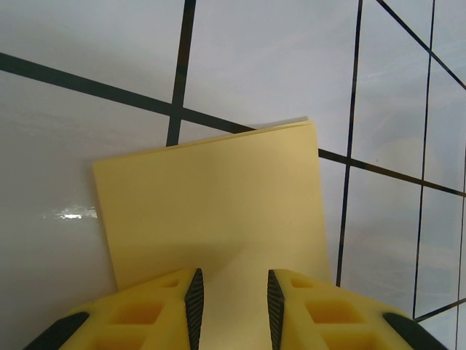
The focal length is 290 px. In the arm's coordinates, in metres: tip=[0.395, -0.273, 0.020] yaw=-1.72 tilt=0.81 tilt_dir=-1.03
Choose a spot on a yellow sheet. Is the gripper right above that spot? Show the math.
Yellow sheet: pixel (230, 207)
Where the gripper would land: (217, 273)
Offset right in the picture: about 0.006 m
Offset up in the picture: about 0.023 m
Picture right, in the arm's axes = (cos(yaw), sin(yaw)) = (cos(-1.72), sin(-1.72)) = (-0.149, -0.989)
Picture up, in the arm's axes = (-sin(yaw), cos(yaw)) = (0.989, -0.149)
Move = offset right * picture right + offset up * picture up = 0.006 * (-0.149, -0.989) + 0.023 * (0.989, -0.149) = (0.022, -0.009) m
Goal = tip + move = (0.395, -0.273) + (0.022, -0.009) = (0.417, -0.282) m
Distance to move = sqrt(0.022^2 + (-0.009)^2) = 0.024 m
Lined up (within 0.02 m)? 0.024 >= 0.02, so no
